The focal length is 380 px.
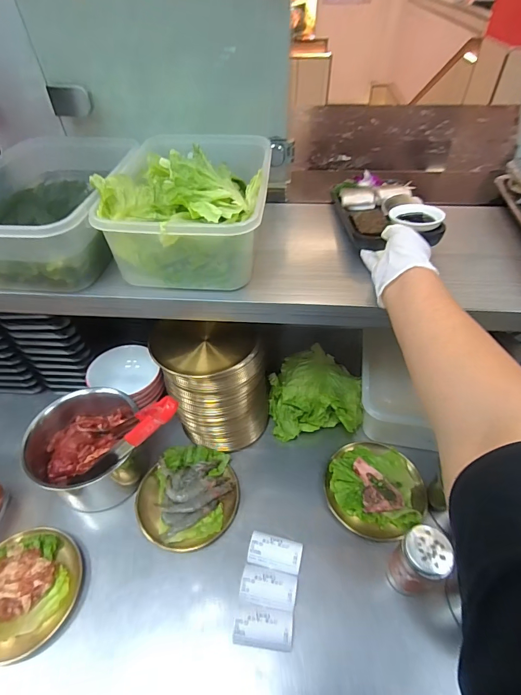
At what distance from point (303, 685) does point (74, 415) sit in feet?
1.774

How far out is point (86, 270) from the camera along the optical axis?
1.737ft

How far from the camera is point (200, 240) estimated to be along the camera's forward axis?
1.554ft

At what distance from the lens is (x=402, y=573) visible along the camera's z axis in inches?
19.89

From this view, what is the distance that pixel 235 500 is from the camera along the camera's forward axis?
0.634 meters

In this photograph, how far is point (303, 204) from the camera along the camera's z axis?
711mm

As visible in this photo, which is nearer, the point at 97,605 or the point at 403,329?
the point at 403,329

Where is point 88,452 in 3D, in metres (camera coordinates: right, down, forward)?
(-0.293, 0.178, 0.644)

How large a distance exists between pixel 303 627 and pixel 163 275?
1.700ft

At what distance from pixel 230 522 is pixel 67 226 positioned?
0.496m

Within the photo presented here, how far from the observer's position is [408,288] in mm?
409

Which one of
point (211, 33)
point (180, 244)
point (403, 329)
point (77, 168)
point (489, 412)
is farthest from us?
point (77, 168)

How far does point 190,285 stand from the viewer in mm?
528

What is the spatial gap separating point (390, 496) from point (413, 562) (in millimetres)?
160

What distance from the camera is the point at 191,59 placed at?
614 millimetres

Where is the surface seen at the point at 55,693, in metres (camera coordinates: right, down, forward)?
(-0.258, 0.437, 0.478)

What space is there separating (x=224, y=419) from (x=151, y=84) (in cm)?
58.9

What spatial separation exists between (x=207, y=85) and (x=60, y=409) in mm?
619

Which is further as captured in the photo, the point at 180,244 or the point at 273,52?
the point at 273,52

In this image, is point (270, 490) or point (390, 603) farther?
point (270, 490)

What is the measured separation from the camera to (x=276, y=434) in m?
0.716

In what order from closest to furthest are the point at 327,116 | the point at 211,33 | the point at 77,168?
the point at 211,33 → the point at 77,168 → the point at 327,116

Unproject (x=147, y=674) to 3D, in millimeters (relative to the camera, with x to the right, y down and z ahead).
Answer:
(-146, 422, 489)
